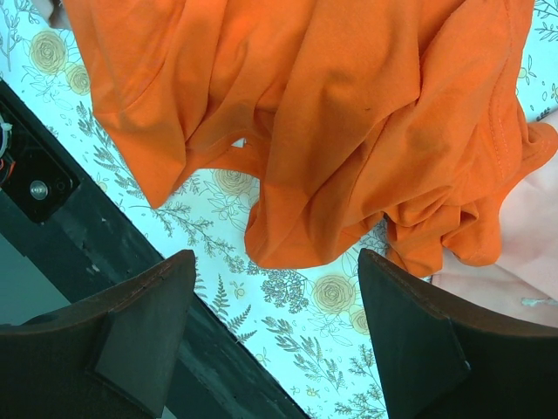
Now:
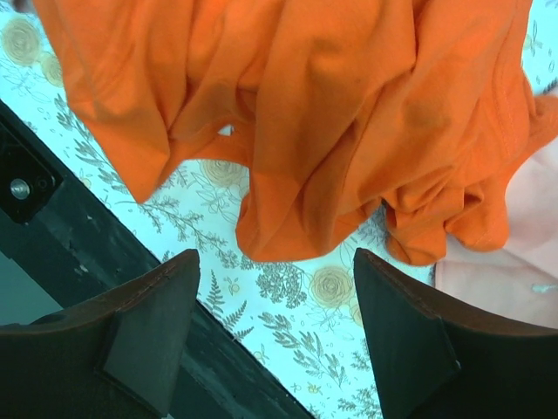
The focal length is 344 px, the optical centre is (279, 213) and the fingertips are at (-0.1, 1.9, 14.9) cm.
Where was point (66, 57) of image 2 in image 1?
[97, 71]
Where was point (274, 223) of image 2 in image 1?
[282, 231]
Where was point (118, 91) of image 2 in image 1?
[144, 105]
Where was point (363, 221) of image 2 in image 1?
[365, 233]
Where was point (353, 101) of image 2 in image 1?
[363, 126]
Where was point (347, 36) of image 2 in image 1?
[359, 69]
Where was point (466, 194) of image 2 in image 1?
[462, 212]
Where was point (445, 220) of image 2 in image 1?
[443, 235]
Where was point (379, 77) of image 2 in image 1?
[387, 106]
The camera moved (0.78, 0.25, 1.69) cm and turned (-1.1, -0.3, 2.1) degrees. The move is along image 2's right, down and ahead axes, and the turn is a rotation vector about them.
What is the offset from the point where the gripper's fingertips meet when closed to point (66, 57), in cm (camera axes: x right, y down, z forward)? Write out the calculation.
Same point in image 1: (97, 71)
Lens distortion: small
Corrected for the turn = (97, 71) rotated by (1.1, 0.3, -2.1) degrees = (93, 70)
Disparity in x = 93 - 66 = 27 px
Pixels from centre = 93 - 279 = -186 px
Depth = (focal length × move right - pixels from centre × move ahead) / disparity = (344 × 0.78 - (-186) × 1.69) / 27 = (268.32 - (-314.34)) / 27 = 582.66 / 27 = 21.6 cm
Right of the camera ≈ -13.6 cm
Down from the camera ≈ -10.0 cm
From the fingertips = (right, down, depth) - fingertips = (-13.6, -10.0, 21.6) - (-0.1, 1.9, 14.9) = (-13.5, -11.9, 6.7) cm
Between the fingers? no
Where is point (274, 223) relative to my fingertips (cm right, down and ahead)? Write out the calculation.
Same point in image 1: (282, 231)
Lens distortion: small
Corrected for the turn = (282, 231) rotated by (1.1, 0.3, -2.1) degrees = (284, 224)
Disparity in x = 284 - 274 = 10 px
Pixels from centre = 284 - 279 = 5 px
Depth = (focal length × move right - pixels from centre × move ahead) / disparity = (344 × 0.78 - 5 × 1.69) / 10 = (268.32 - 8.45) / 10 = 259.87 / 10 = 26.0 cm
Right of the camera = (x - centre x) × depth / focal length = (274 - 279) × 26.0 / 344 = -0.4 cm
Down from the camera = (y - centre y) × depth / focal length = (223 - 213) × 26.0 / 344 = 0.8 cm
From the fingertips = (right, down, depth) - fingertips = (-0.4, 0.8, 26.0) - (-0.1, 1.9, 14.9) = (-0.3, -1.1, 11.1) cm
Between the fingers? no
